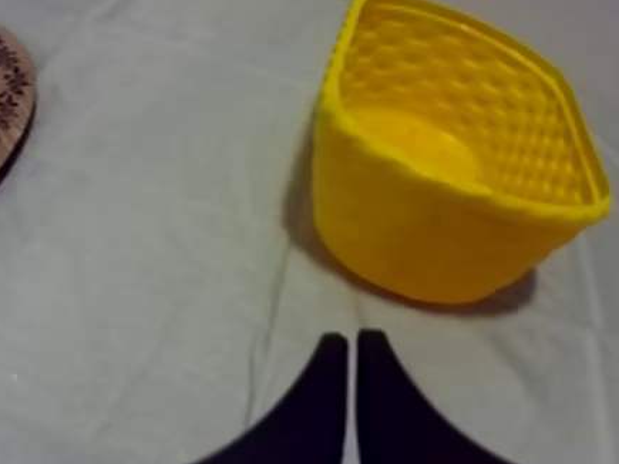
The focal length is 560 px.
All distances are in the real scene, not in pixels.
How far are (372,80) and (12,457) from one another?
1.192 ft

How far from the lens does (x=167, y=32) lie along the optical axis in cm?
48.0

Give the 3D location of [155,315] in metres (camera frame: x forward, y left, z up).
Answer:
(0.295, 0.085, -0.045)

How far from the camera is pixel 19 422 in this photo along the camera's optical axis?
0.233 metres

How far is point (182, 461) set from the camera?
0.243 meters

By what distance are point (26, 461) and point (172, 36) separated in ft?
1.255

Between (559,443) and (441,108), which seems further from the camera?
(441,108)

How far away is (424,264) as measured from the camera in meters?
0.304

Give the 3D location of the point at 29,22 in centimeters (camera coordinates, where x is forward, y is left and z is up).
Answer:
(44.3, 26.7, 19.2)

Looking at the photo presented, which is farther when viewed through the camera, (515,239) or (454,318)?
(454,318)

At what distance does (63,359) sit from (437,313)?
0.223 meters

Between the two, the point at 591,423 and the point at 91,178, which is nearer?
the point at 591,423

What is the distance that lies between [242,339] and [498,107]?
273 mm

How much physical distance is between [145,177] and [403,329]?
0.636 ft

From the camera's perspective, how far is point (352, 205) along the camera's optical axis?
292 mm

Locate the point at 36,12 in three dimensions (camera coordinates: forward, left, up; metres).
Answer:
(0.458, 0.269, 0.207)

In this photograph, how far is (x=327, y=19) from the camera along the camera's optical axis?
0.563 metres

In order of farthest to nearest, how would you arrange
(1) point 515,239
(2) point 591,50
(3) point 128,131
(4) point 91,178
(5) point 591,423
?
(2) point 591,50, (3) point 128,131, (4) point 91,178, (5) point 591,423, (1) point 515,239

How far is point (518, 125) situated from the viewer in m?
0.401

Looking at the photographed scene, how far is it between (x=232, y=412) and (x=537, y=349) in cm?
20.2

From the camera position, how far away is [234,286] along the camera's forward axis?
320 mm

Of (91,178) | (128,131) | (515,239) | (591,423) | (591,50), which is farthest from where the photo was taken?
(591,50)

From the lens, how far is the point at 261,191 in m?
0.376
